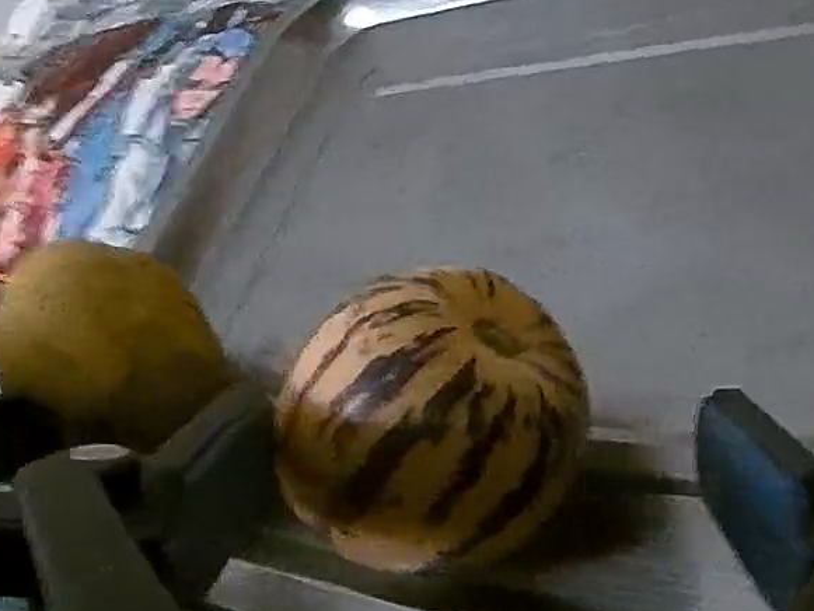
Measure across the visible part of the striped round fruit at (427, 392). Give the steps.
Real span ~ 4.2 cm
Opposite edges: (414, 273), (448, 565)
Span in pixels = sqrt((448 - 414)**2 + (565 - 273)**2) = 294 px
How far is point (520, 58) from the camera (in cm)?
28.3
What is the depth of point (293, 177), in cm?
30.3
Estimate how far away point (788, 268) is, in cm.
19.4
